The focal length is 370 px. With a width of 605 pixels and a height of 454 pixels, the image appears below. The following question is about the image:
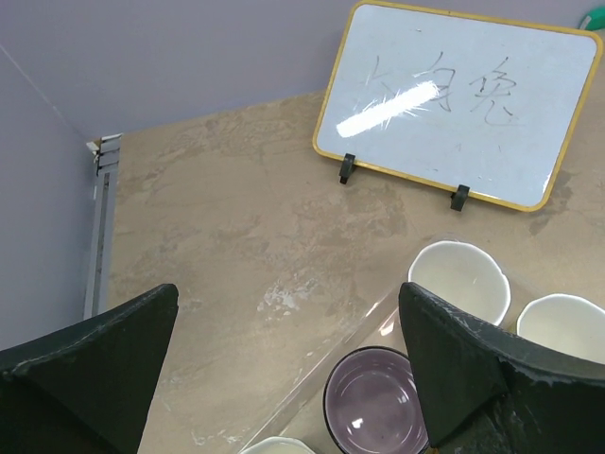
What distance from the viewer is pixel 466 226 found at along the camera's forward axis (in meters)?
0.46

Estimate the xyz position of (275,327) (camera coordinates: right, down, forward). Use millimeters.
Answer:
(-36, 110, 415)

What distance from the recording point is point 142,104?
0.58 metres

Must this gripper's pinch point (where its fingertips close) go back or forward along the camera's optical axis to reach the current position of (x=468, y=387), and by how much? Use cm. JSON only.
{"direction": "back", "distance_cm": 6.2}

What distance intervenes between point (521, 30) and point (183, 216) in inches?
18.96

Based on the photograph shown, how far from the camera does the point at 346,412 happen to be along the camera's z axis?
307 mm

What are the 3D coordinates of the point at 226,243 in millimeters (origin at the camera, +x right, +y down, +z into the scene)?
(-105, 17, 477)

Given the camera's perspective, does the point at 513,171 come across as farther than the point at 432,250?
Yes

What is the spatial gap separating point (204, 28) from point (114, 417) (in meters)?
0.54

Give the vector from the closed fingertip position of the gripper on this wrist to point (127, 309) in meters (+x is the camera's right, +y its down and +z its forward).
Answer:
(-0.046, -0.001, -0.039)

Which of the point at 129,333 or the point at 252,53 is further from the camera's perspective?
the point at 252,53

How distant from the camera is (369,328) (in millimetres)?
404

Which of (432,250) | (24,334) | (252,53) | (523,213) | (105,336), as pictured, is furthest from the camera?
(252,53)

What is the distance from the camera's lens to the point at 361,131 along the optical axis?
1.598ft

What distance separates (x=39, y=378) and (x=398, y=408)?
29.6 cm

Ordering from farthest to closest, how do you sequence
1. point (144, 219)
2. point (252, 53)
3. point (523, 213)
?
point (252, 53) > point (144, 219) > point (523, 213)

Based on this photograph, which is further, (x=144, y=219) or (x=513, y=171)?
(x=144, y=219)

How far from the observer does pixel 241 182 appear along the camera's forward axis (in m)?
0.53

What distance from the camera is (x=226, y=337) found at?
1.360 ft

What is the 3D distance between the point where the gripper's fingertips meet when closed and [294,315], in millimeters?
281

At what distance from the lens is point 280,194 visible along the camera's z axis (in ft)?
1.67

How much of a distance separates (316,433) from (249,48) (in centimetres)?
51.4

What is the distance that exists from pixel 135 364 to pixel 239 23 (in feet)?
1.71

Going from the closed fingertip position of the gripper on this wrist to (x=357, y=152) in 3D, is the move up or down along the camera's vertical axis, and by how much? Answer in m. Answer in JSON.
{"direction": "up", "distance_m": 0.128}

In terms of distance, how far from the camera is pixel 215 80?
567 millimetres

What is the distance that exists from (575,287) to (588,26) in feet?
1.64

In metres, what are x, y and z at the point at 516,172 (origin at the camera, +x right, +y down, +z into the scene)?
(0.249, -0.068, 0.434)
